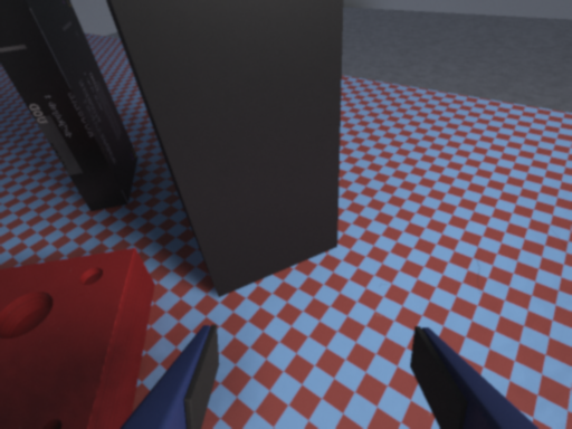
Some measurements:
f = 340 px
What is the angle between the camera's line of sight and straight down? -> 49°
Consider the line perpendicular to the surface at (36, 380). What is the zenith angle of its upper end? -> 0°
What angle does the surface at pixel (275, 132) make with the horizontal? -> 90°
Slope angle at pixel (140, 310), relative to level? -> 90°
